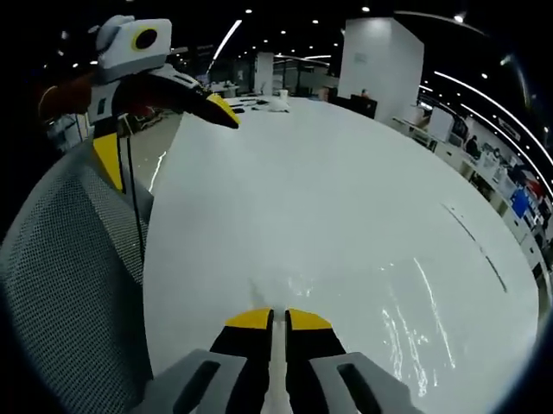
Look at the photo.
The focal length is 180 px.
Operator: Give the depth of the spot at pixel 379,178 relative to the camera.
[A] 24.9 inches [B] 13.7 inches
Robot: B
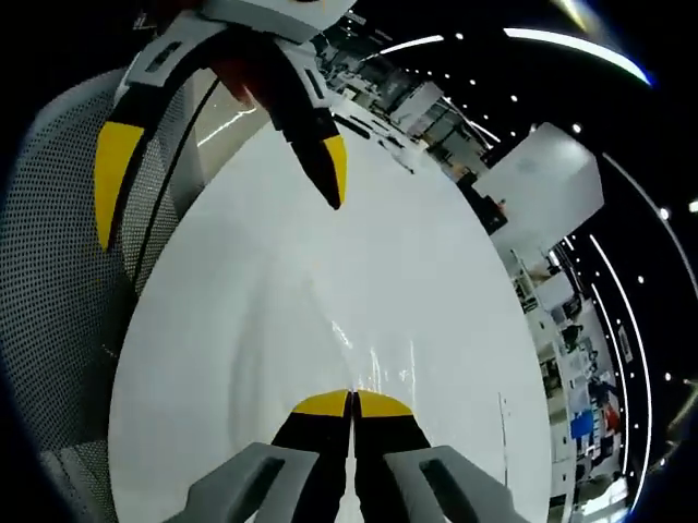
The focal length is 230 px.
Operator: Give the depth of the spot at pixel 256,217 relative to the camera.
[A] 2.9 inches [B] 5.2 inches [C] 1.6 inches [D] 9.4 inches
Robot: D
